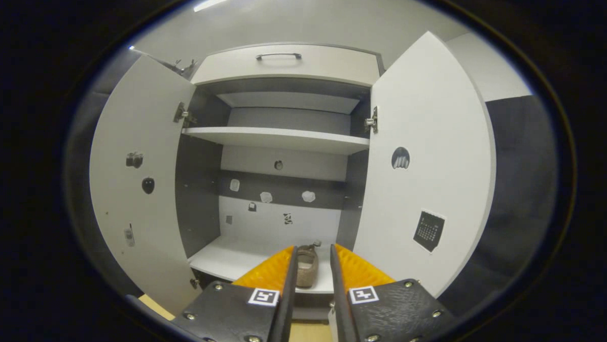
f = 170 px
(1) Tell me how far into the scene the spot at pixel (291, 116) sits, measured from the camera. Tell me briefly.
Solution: The spot at pixel (291, 116) appears at a camera distance of 23.7 in.
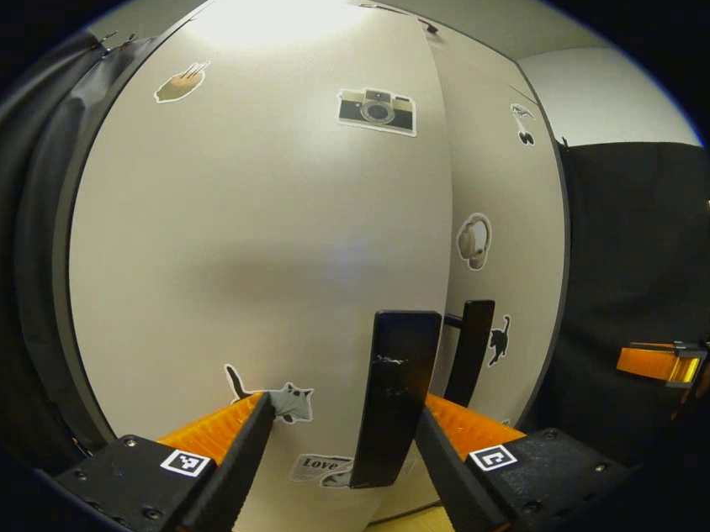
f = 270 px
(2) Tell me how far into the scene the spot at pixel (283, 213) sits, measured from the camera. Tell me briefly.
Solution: The spot at pixel (283, 213) appears at a camera distance of 4.9 in.
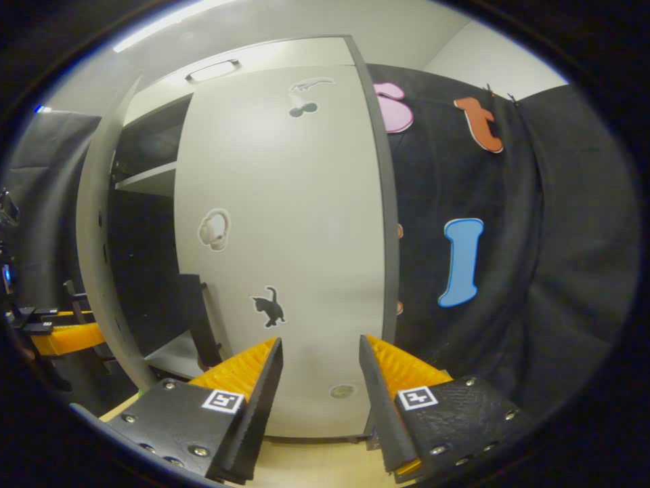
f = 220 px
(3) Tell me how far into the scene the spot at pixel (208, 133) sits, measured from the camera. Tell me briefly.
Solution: The spot at pixel (208, 133) appears at a camera distance of 8.9 in.
